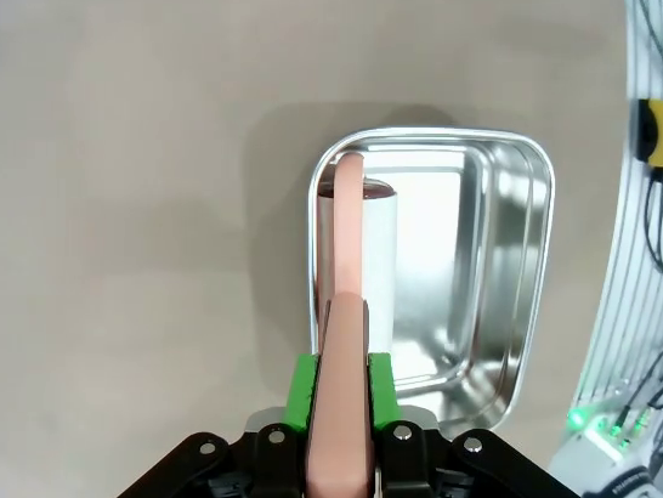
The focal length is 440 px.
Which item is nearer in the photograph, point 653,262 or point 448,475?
point 448,475

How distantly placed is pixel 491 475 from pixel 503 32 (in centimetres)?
24.4

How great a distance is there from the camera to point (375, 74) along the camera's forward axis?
0.228m

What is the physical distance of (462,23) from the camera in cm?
22.7

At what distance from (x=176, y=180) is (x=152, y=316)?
0.270ft

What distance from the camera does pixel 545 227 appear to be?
214 mm

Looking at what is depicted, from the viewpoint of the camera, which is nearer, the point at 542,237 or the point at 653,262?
the point at 542,237

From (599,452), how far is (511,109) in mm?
544

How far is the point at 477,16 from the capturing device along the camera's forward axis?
227 millimetres

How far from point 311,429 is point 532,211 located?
0.175 metres

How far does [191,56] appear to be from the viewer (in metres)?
0.207

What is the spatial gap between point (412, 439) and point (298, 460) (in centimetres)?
2.8

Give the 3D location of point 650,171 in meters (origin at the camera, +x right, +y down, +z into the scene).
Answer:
(0.413, -0.104, 0.462)

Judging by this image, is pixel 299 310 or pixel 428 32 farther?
pixel 299 310

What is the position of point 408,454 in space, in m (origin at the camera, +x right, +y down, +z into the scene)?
(0.018, 0.048, 0.094)

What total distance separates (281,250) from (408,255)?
7.7 centimetres

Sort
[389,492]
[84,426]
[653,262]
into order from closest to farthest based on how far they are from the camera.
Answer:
[389,492], [84,426], [653,262]

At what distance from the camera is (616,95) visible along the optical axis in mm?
259

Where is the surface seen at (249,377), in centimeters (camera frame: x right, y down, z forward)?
(-5.2, 8.1, 26.9)

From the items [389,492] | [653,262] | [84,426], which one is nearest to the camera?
[389,492]

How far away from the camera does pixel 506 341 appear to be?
0.835 ft

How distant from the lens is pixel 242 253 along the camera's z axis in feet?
0.801

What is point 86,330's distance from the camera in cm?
23.8
